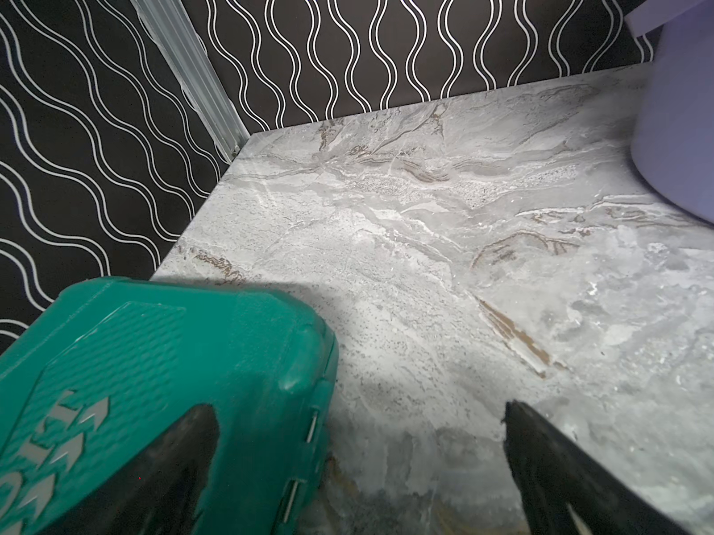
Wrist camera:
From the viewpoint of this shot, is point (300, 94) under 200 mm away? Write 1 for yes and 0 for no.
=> 0
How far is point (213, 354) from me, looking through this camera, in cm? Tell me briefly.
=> Point (213, 354) lies at roughly 13.8 cm from the camera.
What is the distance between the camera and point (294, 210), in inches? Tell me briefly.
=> Measured from the camera, point (294, 210) is 11.3 in away.
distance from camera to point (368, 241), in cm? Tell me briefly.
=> Point (368, 241) appears at a camera distance of 23.5 cm.
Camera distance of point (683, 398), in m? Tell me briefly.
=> Looking through the camera, point (683, 398) is about 0.128 m away.
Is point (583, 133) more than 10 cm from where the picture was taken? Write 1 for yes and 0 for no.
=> 1
